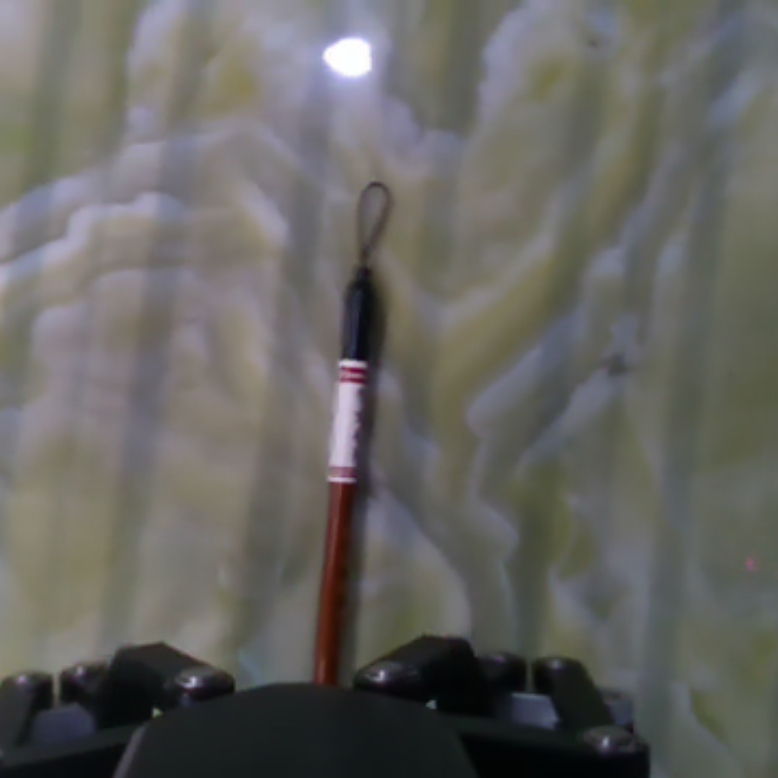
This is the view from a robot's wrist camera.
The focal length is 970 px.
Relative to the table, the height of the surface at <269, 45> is 0.0 cm.
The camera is 28.9 cm above the table.
